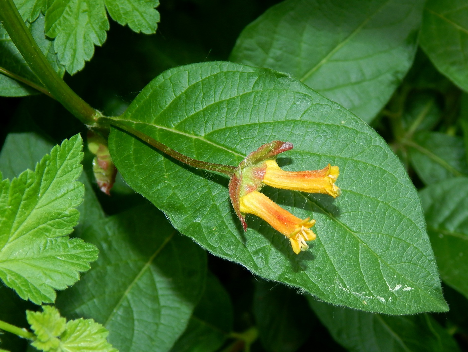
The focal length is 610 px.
<question>How far is the large green leaf @ (319, 134) away from the green stem @ (171, 151)? Give it in centimetres. Reply in plain English.</question>
<answer>It's about 3.3 cm.</answer>
<question>Quick question, how long is the green stem @ (171, 151)? Give it in centimetres. Reply in plain English.</question>
<answer>It comes to about 3.1 cm.</answer>
<question>Checking: how far is the pair of flowers @ (279, 179) from the yellow tubular flower @ (303, 179)? Give it in centimetres. Reply in plain English.</question>
<answer>0.5 cm or so.</answer>
<question>Could you tell me the width of the large green leaf @ (319, 134)? Give it in centimetres. Reply in plain English.</question>
<answer>That'd be about 4.0 cm.</answer>
<question>The yellow tubular flower @ (303, 179), length end to end? Give it in centimetres. Reply in plain English.</question>
<answer>around 1.5 cm</answer>
